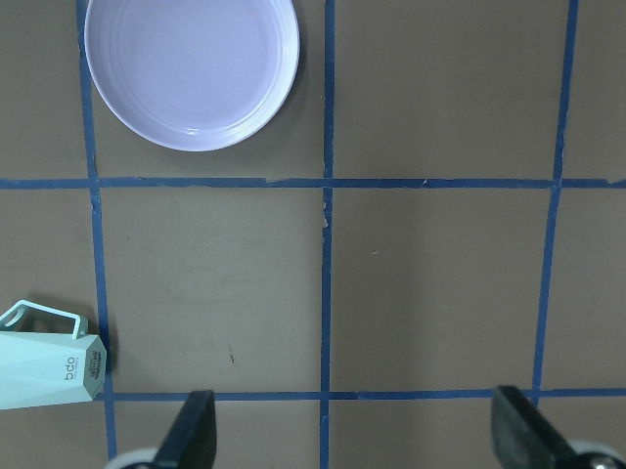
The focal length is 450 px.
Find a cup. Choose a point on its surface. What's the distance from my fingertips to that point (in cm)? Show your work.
Where the fingertips would meet: at (350, 398), depth ≈ 16.0 cm
Cup: at (49, 369), depth ≈ 43.4 cm
Forward = object depth - fingertip depth = 43.4 - 16.0 = 27.4 cm
Right of the fingertips ≈ -26.8 cm
Down from the fingertips ≈ 7.1 cm
Total distance = √(forward² + right² + down²) = √(27.4² + (-26.8)² + 7.1²) = 39.0 cm
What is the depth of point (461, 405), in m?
0.520
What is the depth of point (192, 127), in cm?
45.4
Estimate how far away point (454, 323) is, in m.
0.504
